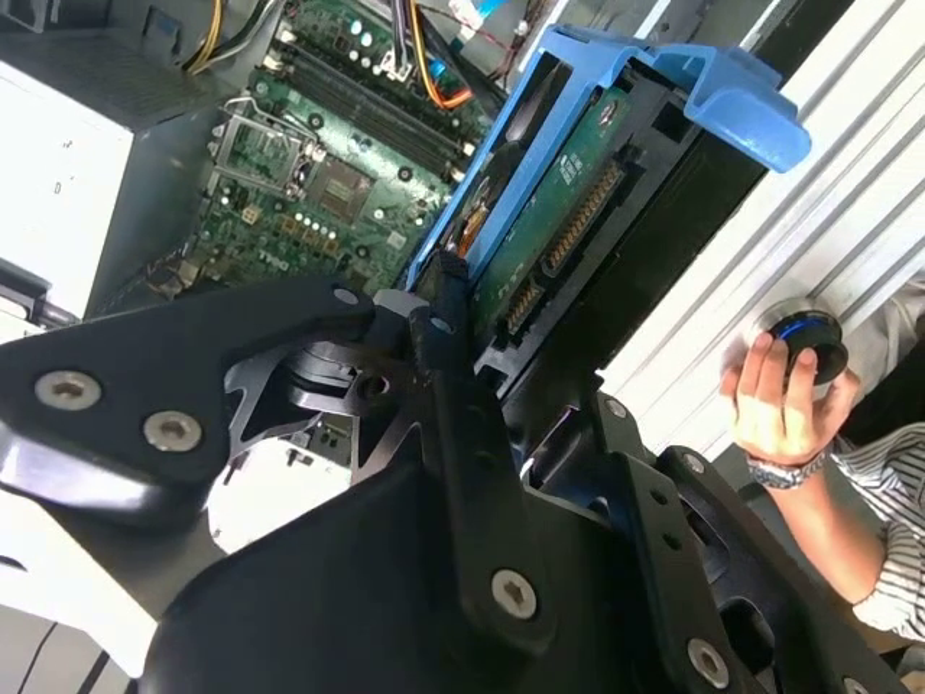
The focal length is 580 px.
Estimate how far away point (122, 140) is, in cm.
29.5
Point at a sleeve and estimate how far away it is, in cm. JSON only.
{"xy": [893, 607], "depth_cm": 64.2}
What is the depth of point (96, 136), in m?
0.29
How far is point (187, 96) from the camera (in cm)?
36.6
